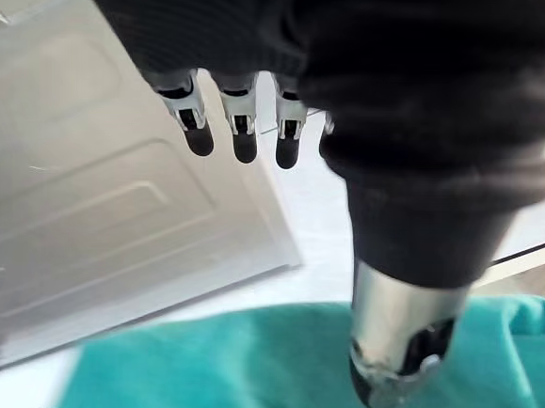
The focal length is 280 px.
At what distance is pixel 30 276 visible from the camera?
35.1 cm

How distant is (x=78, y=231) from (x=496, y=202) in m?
0.360

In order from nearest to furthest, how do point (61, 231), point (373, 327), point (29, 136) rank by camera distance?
point (373, 327) < point (29, 136) < point (61, 231)

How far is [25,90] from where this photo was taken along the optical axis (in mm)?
195

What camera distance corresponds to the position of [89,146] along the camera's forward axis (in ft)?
0.780

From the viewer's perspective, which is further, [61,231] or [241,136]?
[61,231]

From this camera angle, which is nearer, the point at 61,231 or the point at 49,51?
the point at 49,51

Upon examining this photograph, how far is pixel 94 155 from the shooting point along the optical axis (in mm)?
245

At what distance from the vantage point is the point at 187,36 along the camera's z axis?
6.5 centimetres

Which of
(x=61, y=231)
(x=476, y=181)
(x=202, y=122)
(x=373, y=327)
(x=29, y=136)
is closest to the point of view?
(x=476, y=181)

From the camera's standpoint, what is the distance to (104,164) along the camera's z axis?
25.4 centimetres

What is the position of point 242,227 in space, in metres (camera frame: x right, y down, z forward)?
(-0.039, 0.031, 0.371)

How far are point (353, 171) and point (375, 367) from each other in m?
0.062

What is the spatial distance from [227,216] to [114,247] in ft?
0.457

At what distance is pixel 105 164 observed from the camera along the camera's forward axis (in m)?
0.254

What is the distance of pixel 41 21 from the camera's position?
169mm

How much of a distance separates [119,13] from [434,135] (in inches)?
2.68

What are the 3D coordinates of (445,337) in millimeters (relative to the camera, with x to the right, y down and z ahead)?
(43, 33, 69)

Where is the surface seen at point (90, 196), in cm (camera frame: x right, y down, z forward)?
(-17.4, -0.8, 27.7)

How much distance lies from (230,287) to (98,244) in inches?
9.46

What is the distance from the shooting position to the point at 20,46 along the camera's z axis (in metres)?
0.176

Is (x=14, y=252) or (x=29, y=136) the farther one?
(x=14, y=252)

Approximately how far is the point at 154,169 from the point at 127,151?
2.8 centimetres
